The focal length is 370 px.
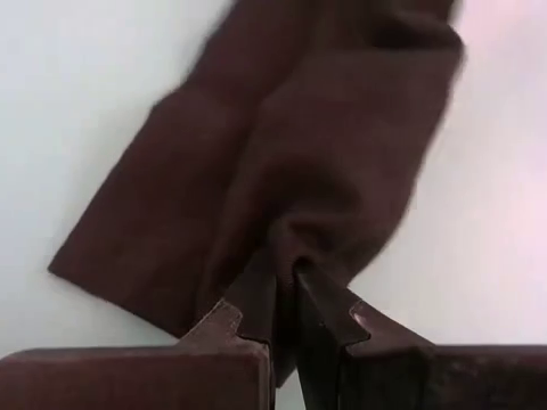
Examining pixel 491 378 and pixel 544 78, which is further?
pixel 544 78

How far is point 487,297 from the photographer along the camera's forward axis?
0.461 feet

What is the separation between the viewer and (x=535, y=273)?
148 mm

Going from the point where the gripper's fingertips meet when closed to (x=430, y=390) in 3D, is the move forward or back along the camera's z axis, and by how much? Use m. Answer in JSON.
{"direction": "back", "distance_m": 0.072}

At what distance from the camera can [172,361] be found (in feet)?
0.114

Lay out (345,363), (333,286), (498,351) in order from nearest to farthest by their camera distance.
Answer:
1. (498,351)
2. (345,363)
3. (333,286)

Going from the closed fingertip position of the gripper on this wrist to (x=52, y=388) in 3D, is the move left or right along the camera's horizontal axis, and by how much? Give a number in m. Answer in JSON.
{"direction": "left", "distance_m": 0.024}

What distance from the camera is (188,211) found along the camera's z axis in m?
0.130

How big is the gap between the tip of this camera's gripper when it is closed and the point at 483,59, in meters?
0.132

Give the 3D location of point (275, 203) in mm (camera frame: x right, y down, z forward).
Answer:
(0, -1, 122)

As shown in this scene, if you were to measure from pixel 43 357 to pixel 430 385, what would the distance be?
38 millimetres

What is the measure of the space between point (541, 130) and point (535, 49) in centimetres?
3.9

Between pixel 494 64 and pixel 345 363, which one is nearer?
pixel 345 363

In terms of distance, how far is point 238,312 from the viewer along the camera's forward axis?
0.069 metres

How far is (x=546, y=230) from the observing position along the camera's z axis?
6.04 inches

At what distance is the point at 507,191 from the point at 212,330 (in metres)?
0.139

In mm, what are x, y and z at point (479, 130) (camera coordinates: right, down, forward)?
(83, -30, 156)

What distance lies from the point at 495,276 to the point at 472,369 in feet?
0.407

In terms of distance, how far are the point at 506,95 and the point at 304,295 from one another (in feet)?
0.459

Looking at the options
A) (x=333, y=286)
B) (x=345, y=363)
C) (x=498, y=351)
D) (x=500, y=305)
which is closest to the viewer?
(x=498, y=351)

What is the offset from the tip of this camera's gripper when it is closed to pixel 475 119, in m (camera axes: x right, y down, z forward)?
(0.080, -0.055, 0.047)

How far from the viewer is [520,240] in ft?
0.490

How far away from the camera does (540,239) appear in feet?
0.498

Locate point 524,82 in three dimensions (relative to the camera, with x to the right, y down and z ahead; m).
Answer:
(0.108, -0.053, 0.167)

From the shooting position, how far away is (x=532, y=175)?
15.7 cm

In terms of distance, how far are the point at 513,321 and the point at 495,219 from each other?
0.038 meters

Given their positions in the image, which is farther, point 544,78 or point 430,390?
point 544,78
